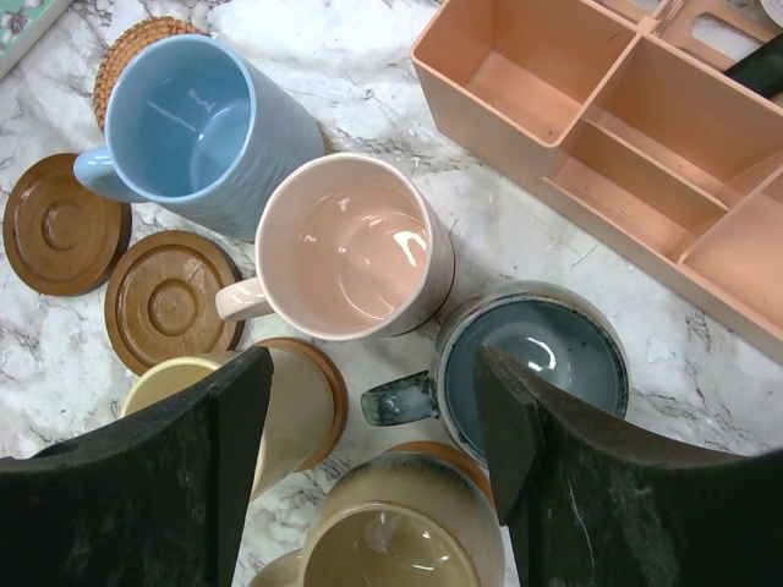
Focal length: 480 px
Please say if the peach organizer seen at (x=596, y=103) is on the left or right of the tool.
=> Right, judging by the image.
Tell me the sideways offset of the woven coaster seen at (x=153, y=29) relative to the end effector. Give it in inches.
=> That's 6.7 in left.
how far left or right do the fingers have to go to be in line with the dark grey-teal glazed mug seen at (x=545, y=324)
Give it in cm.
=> Roughly 9.5 cm right.
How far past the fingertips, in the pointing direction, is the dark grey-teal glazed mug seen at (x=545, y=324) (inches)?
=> Roughly 3.2 in ahead of the tips.
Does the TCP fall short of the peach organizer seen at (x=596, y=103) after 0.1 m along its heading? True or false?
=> True.
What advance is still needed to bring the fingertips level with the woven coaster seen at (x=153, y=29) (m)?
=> 0.304 m in the pointing direction.
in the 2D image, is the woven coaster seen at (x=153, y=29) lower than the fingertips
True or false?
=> False.
